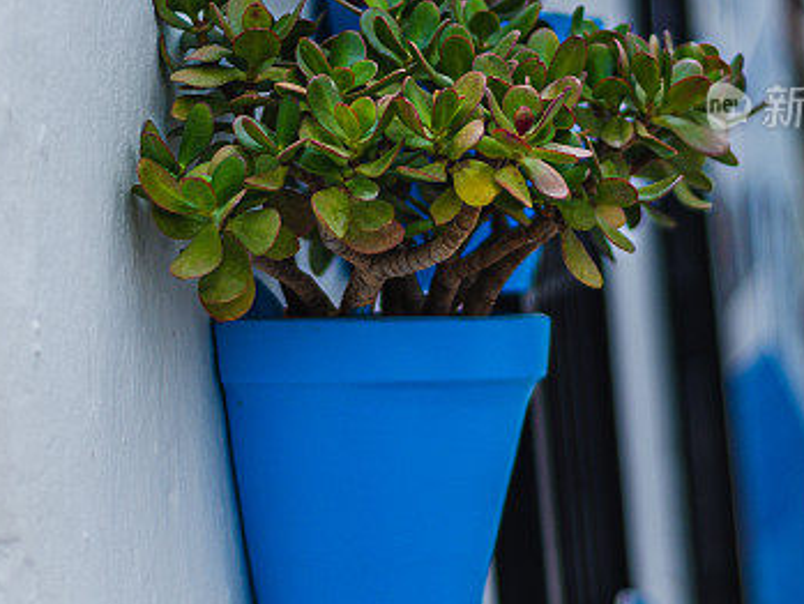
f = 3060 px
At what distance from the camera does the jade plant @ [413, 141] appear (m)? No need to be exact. 1.42 m
